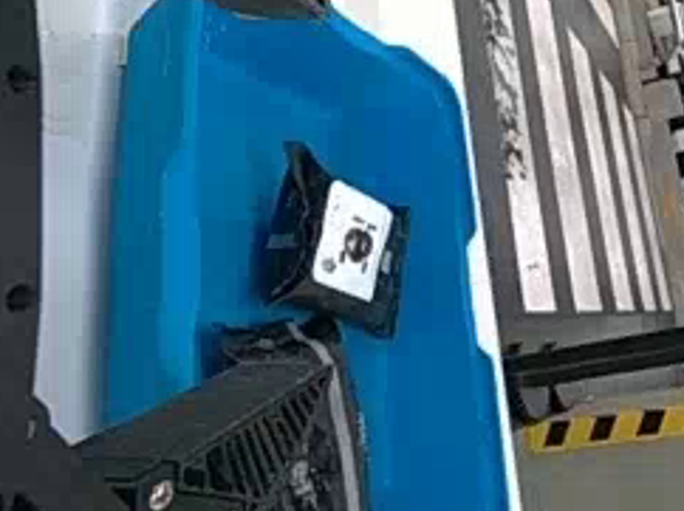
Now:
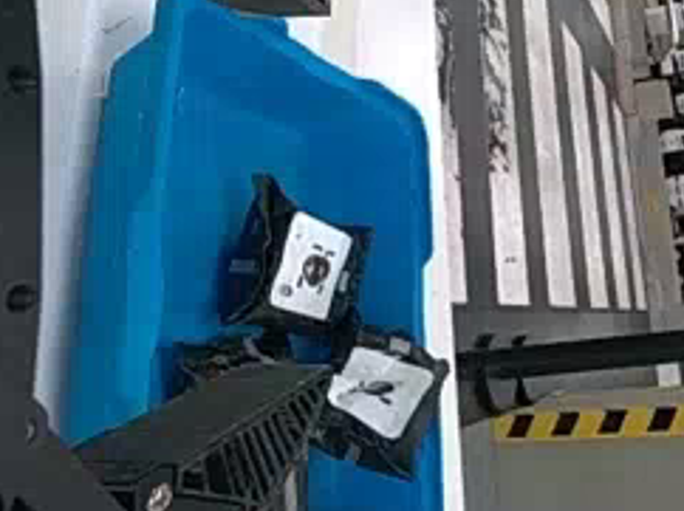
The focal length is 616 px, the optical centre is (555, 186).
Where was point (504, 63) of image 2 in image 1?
[513, 70]
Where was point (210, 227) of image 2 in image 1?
[243, 205]
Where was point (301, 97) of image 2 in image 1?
[328, 66]
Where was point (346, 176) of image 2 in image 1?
[378, 154]
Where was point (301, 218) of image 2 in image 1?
[338, 188]
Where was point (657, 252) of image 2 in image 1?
[678, 252]
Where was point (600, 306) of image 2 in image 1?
[626, 309]
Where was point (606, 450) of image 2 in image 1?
[646, 451]
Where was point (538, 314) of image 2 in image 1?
[566, 320]
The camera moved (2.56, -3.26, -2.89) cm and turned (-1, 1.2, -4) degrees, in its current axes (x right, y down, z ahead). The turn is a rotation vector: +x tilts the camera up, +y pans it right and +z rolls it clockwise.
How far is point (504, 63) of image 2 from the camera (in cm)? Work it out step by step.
Match in image 1: (513, 70)
Lens distortion: small
Corrected for the turn = (513, 70) rotated by (1, -1.2, 4) degrees = (508, 56)
Shift in y = 56 - 63 = -7 px, too small to triangulate
Estimated depth ≈ 330.2 cm
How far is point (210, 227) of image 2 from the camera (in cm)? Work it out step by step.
Match in image 1: (243, 205)
Lens distortion: small
Corrected for the turn = (243, 205) rotated by (1, -1.2, 4) degrees = (226, 172)
Shift in y = 172 - 227 = -55 px
Pixels from centre = 172 - 186 = -14 px
Depth = (focal length · move down - pixels from centre · move ahead) / shift = (616 · (-3.26) - (-14) · (-2.89)) / (-55) = (-2008.16 - 40.46) / (-55) = -2048.62 / (-55) = 37.2 cm
